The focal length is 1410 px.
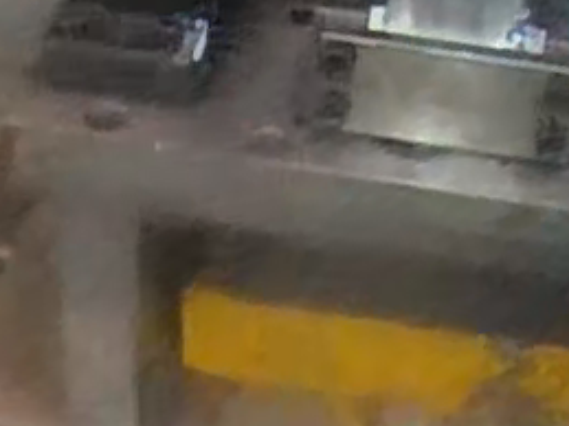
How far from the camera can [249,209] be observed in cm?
68.5

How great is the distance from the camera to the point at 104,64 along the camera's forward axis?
25.95 inches

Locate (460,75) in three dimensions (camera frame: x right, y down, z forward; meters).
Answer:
(0.078, -0.061, 0.629)

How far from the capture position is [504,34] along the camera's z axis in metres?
0.62

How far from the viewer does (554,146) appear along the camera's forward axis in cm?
63.1

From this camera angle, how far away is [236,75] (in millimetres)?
687

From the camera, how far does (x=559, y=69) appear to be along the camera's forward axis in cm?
61.9

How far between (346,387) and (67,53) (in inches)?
9.80

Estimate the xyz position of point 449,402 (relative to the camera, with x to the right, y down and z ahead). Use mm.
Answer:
(89, 103, 756)

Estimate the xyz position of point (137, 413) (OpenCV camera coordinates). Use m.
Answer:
(-0.078, 0.107, 0.749)

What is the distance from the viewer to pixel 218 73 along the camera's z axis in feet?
2.27

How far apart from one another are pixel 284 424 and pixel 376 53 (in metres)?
0.25

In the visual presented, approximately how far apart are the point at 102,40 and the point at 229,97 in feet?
0.22

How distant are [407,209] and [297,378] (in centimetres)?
16.5

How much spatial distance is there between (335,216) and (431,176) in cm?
6.2

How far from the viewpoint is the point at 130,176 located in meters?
0.67

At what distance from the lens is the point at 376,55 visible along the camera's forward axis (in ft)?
2.07

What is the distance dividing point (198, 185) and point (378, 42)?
0.11 metres
